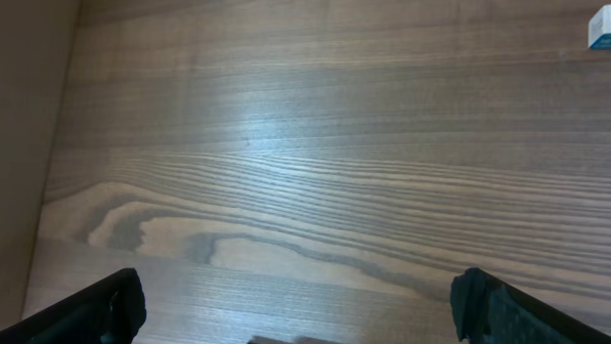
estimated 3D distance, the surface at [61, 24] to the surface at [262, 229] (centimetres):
51.5
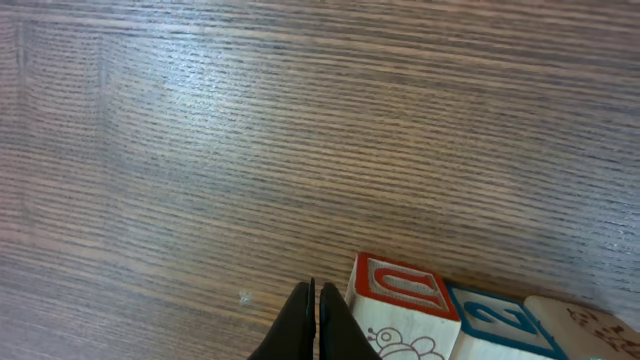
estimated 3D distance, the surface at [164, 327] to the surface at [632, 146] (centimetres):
18.1
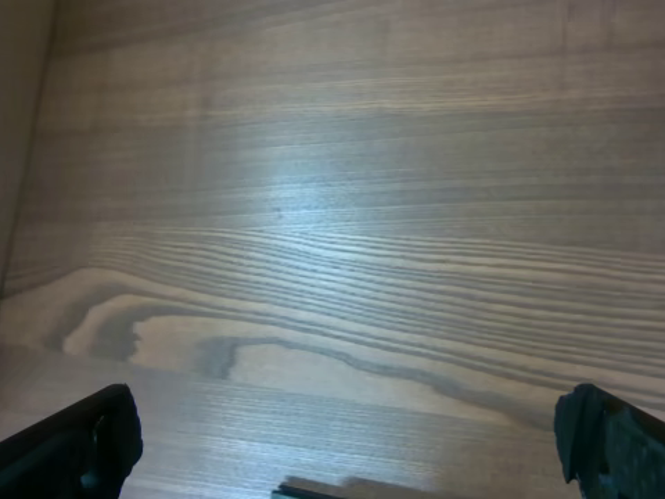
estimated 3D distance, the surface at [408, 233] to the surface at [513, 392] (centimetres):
16.1
